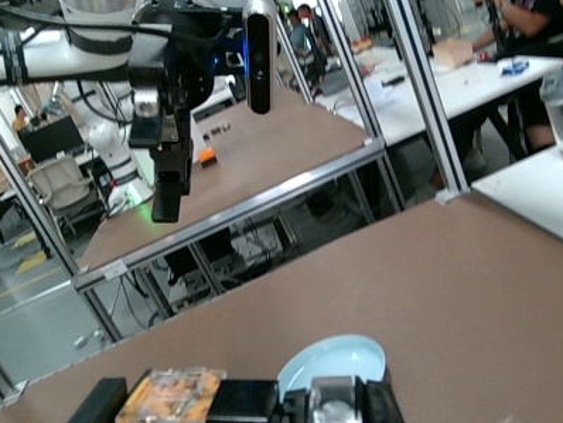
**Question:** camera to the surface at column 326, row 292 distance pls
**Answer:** I'd say 112.0 cm.

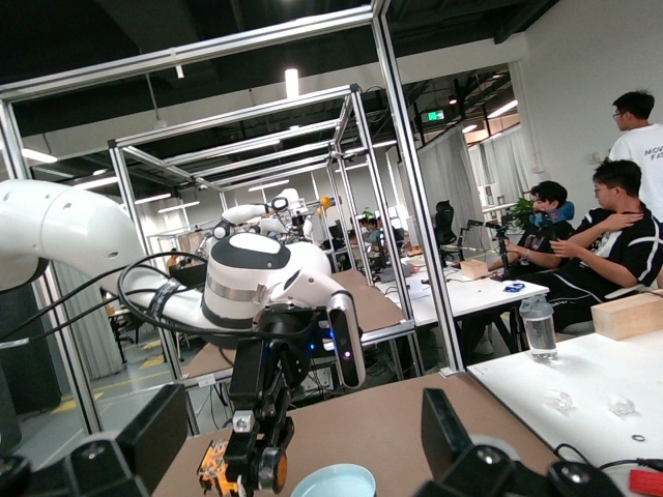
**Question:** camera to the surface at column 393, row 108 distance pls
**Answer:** I'd say 123.5 cm.

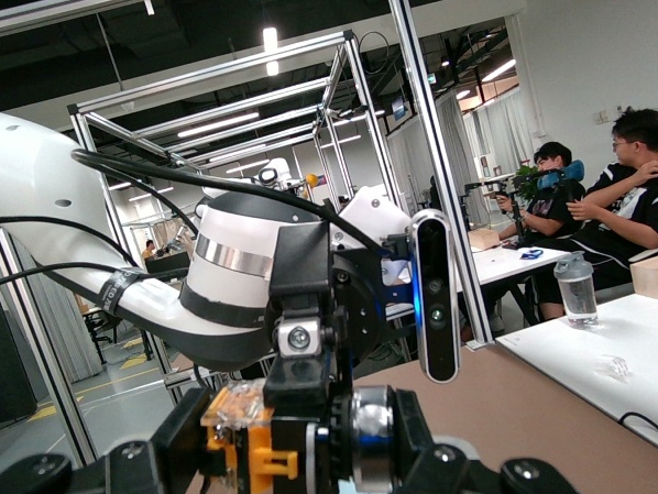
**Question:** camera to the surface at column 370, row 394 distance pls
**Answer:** I'd say 13.8 cm.

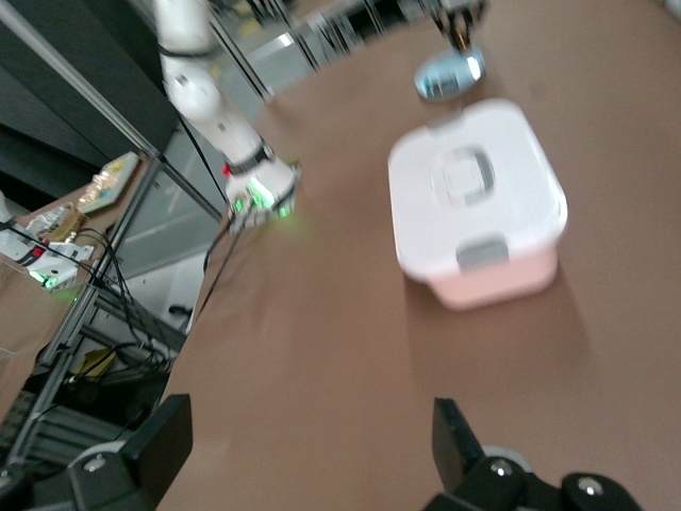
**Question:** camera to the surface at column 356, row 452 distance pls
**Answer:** I'd say 62.5 cm.

